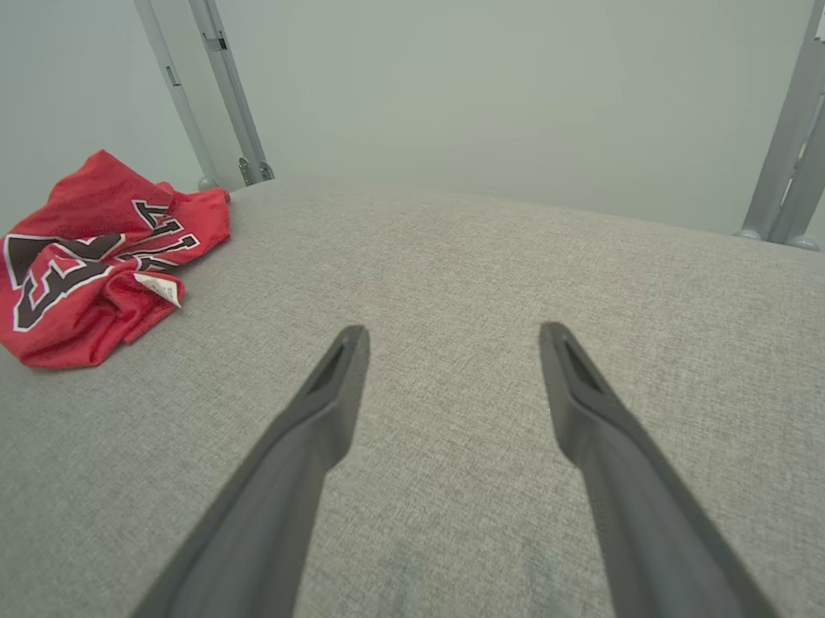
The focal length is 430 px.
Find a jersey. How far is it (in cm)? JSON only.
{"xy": [90, 278], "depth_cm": 27.2}
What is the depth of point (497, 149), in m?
0.694
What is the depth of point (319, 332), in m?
0.267
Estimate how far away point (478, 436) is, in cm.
19.6
